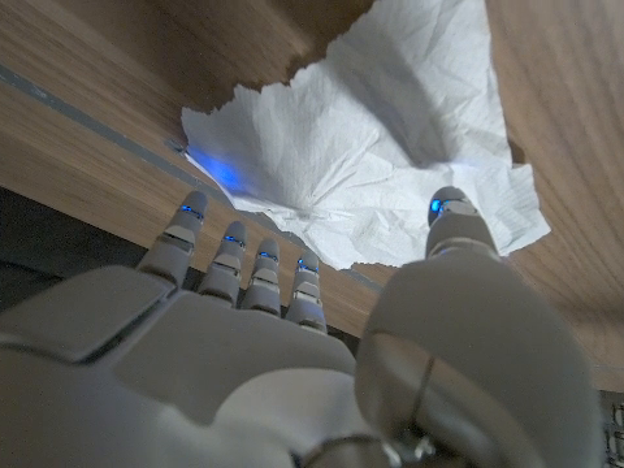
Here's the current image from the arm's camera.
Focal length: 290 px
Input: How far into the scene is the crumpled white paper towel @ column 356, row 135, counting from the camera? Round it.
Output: Roughly 15cm.
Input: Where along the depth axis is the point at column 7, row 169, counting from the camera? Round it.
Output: Around 31cm.
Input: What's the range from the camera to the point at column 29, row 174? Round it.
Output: It's 30cm away.
